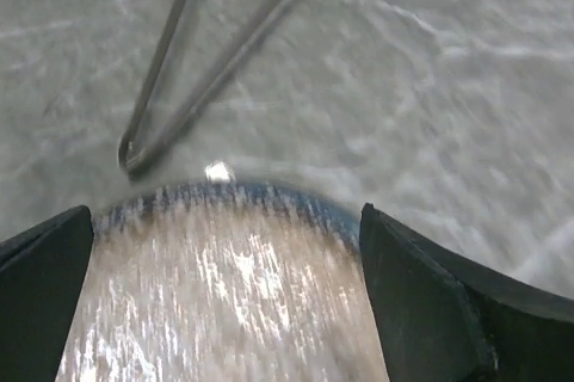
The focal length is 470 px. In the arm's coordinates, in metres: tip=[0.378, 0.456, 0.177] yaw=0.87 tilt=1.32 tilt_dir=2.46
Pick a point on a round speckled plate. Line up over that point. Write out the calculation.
Round speckled plate: at (223, 330)
Spot straight below the gripper: (256, 296)
Offset right in the image ≈ -0.019 m
Offset up in the image ≈ -0.019 m
Image right, in the arm's axes = (cos(yaw), sin(yaw)) = (cos(0.87), sin(0.87)) = (0.645, 0.764)
Image up, in the arm's axes = (-sin(yaw), cos(yaw)) = (-0.764, 0.645)
Move = offset right · image right + offset up · image up = -0.019 · (0.645, 0.764) + (-0.019) · (-0.764, 0.645) = (0.002, -0.027) m
Goal = tip + move = (0.378, 0.456) + (0.002, -0.027) = (0.380, 0.429) m
Distance to move = √(0.002² + (-0.027)²) = 0.027 m
Lined up before the move (within 0.02 m)? 0.027 ≥ 0.02, so no
